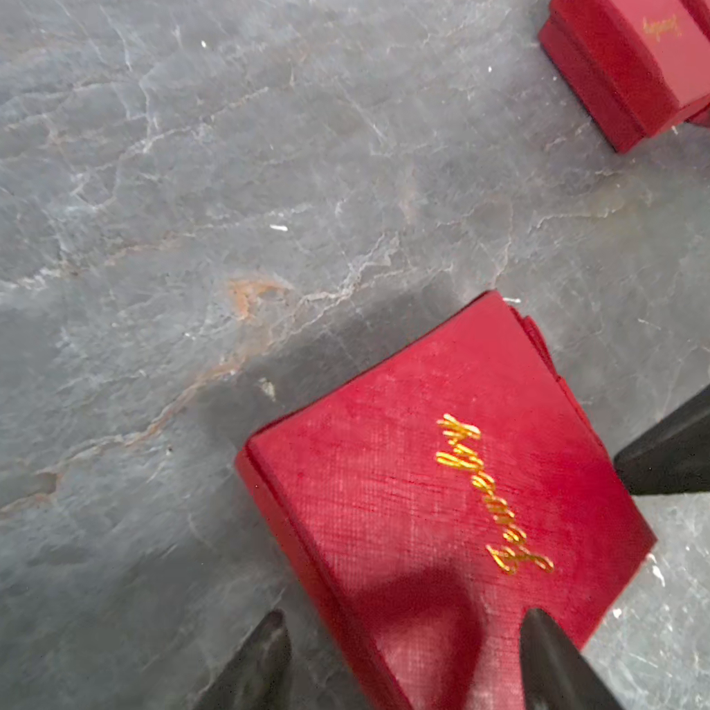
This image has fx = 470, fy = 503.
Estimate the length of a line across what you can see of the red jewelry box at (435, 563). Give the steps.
Real size: about 8.8 cm
Edge pixels: (328, 626), (611, 461)
Size in pixels = sqrt((611 - 328)^2 + (626 - 461)^2) = 328 px
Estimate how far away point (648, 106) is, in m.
0.234
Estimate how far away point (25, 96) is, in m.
0.136
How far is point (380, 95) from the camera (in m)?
0.196
